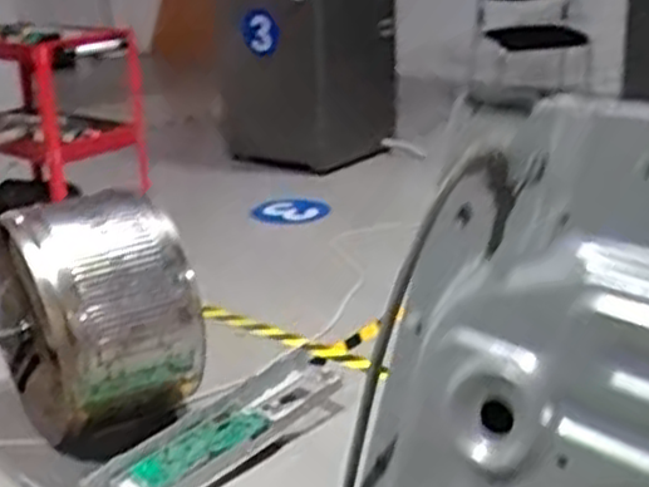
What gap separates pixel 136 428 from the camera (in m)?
1.74

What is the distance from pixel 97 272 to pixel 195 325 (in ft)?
0.76

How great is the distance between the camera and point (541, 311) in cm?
45.6

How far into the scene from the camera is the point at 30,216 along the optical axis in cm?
167.2

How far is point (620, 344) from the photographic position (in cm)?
42.2

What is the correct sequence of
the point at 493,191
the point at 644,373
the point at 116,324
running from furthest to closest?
the point at 116,324 → the point at 493,191 → the point at 644,373

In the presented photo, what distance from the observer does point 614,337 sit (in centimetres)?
42.6

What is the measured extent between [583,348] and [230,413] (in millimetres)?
1438

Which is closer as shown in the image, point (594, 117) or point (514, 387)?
point (514, 387)

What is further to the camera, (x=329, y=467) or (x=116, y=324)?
(x=329, y=467)

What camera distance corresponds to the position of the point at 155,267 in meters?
1.72

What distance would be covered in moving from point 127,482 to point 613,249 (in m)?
1.38

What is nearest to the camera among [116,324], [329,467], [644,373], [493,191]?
[644,373]

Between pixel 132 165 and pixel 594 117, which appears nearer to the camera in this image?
pixel 594 117

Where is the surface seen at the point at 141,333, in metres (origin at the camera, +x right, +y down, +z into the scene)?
(-0.345, 0.169, 1.679)

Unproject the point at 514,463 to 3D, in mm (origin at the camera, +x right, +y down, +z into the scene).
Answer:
(92, 107, 446)

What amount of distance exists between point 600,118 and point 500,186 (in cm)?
6.3

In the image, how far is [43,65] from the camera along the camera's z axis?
8.204 feet

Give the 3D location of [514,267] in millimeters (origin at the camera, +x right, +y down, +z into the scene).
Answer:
(96, 12, 466)

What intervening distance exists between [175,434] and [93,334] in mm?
264

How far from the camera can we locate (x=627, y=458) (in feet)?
1.34

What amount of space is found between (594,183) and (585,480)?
198 mm

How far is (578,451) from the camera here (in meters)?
0.42
